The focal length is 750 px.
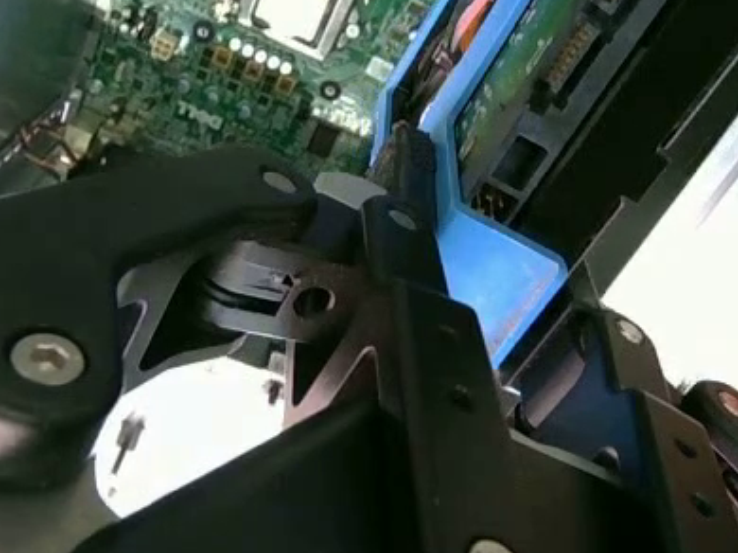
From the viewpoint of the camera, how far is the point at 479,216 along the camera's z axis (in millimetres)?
128

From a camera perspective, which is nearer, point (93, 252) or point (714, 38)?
point (93, 252)

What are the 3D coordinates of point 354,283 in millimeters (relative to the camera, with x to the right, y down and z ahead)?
(-2, 1, 108)

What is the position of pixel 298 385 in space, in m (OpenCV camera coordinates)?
(-0.010, 0.016, 0.108)

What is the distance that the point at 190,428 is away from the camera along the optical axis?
0.588 meters

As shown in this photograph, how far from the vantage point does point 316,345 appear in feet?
0.364

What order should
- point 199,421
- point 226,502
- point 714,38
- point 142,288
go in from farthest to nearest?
1. point 199,421
2. point 714,38
3. point 142,288
4. point 226,502

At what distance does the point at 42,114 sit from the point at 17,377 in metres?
0.375

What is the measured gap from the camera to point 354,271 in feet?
0.355

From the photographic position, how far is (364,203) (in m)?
0.121

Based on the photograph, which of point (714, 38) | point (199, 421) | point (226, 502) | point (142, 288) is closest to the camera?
point (226, 502)

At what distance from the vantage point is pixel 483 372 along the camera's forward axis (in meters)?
0.087

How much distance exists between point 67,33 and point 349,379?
35.8 centimetres

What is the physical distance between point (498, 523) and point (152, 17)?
391 millimetres

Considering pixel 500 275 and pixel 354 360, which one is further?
pixel 500 275

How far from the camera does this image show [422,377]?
0.265 feet

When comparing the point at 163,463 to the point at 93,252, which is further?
the point at 163,463

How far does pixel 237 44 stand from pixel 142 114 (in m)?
0.073

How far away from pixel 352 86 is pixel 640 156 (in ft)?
1.025

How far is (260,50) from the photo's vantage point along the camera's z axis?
1.331 feet

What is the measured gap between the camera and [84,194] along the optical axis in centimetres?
8.9

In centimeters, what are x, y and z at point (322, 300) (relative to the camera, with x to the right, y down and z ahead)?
(-0.7, 0.3, 11.0)

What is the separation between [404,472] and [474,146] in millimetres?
84
